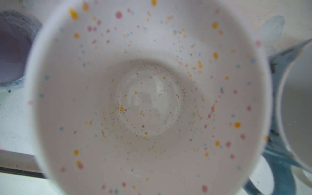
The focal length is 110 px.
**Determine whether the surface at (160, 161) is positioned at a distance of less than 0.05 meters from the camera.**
no

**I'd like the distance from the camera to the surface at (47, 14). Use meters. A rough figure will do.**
roughly 0.17 meters

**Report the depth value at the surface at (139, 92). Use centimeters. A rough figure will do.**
roughly 13 centimeters

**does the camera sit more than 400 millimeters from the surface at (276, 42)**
no

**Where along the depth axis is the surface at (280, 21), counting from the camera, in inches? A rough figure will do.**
roughly 7 inches

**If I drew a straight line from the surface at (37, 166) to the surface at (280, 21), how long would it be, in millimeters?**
roughly 447 millimeters

